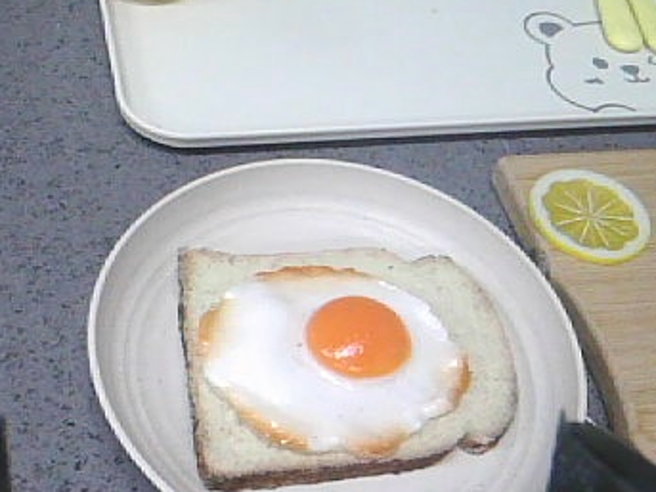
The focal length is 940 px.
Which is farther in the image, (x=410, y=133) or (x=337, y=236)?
(x=410, y=133)

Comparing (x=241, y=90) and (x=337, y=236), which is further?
(x=241, y=90)

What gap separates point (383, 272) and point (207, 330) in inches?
3.37

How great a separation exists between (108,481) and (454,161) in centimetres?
25.1

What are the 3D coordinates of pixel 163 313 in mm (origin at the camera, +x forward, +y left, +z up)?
(392, 70, -28)

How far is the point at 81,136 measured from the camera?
18.07 inches

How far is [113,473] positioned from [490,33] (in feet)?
1.187

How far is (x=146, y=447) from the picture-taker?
0.338 meters

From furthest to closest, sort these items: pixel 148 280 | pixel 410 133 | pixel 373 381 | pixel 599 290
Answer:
pixel 410 133, pixel 599 290, pixel 148 280, pixel 373 381

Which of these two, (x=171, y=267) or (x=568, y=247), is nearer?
(x=171, y=267)

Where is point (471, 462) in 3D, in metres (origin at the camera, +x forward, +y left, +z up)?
(0.372, -0.056, -0.085)

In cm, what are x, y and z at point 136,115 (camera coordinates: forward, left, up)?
(45.7, 9.4, 6.4)

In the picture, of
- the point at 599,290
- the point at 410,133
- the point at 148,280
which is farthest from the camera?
the point at 410,133

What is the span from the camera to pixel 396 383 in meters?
0.367

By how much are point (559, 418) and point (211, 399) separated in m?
0.137

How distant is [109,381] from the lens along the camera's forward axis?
346 millimetres

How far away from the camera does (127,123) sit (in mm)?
471

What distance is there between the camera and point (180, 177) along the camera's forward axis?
454mm

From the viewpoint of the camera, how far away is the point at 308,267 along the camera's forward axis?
15.70 inches

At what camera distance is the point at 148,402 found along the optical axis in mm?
359

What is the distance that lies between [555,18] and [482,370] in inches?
11.74

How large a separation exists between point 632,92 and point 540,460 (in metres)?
0.275

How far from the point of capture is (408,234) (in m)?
0.437
